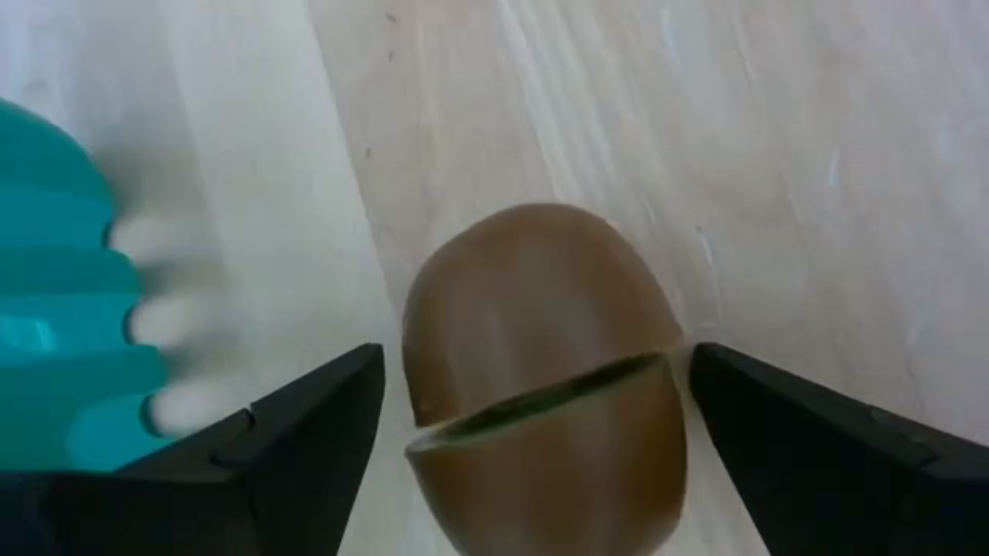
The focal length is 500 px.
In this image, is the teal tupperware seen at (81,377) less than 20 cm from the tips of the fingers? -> Yep.
